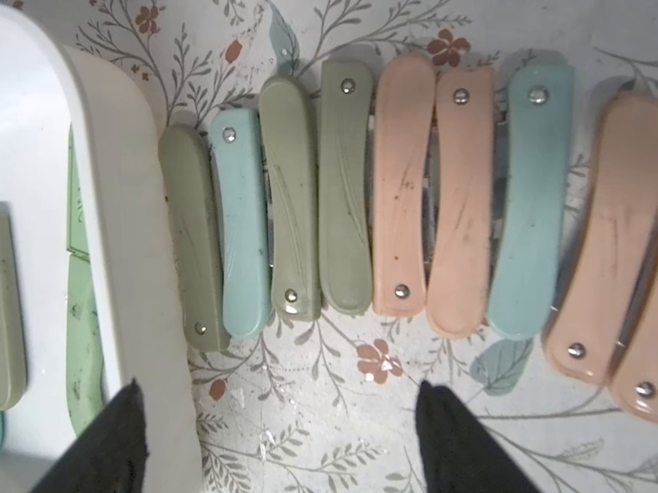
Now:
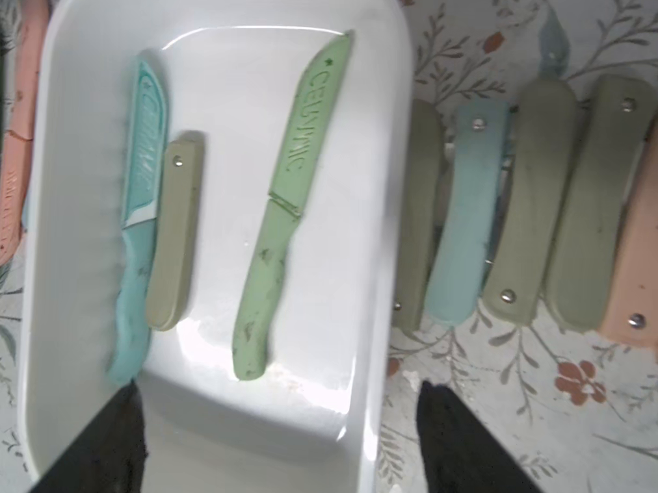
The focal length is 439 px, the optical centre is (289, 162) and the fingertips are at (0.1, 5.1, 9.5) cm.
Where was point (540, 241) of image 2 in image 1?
[304, 236]
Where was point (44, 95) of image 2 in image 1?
out of view
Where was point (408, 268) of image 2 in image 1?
[202, 290]
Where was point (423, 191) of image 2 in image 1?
[198, 213]
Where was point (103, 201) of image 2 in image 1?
out of view
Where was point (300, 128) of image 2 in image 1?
[80, 178]
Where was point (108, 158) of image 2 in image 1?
out of view
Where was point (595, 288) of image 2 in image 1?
[360, 268]
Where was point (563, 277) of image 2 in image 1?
[330, 265]
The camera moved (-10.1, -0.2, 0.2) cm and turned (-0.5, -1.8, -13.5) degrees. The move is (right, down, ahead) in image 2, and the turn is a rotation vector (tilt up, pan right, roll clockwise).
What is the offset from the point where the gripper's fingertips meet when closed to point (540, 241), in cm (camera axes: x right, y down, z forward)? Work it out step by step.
Match in image 1: (304, 236)
Lens distortion: small
Without the rotation = (304, 236) rotated by (0.5, 1.8, 13.5) degrees = (300, 235)
Shift in x = 300 - 540 = -240 px
Pixels from centre = 300 - 289 = 11 px
Depth = (focal length * move right - pixels from centre * move ahead) / shift = (439 * (-10.1) - 11 * 0.2) / (-240) = (-4433.9 - 2.2) / (-240) = -4436.1 / (-240) = 18.5 cm
Right of the camera ≈ 10.7 cm
Down from the camera ≈ 3.2 cm
Offset = (right, down, depth) - fingertips = (10.7, 3.2, 18.5) - (0.1, 5.1, 9.5) = (10.6, -1.9, 9.0) cm
Would closing now pinch that exact spot? no
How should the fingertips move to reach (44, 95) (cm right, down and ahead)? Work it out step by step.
Match in image 1: out of view, so can't triangulate
Depth ≈ 19.9 cm
Right of the camera ≈ -11.1 cm
Down from the camera ≈ -2.8 cm
Offset = (right, down, depth) - fingertips = (-11.1, -2.8, 19.9) - (0.1, 5.1, 9.5) = (-11.2, -7.9, 10.4) cm
Would closing now pinch that exact spot? no
